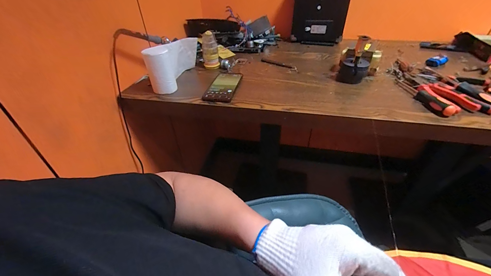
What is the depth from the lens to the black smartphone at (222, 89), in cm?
59.7
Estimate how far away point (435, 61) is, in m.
0.676
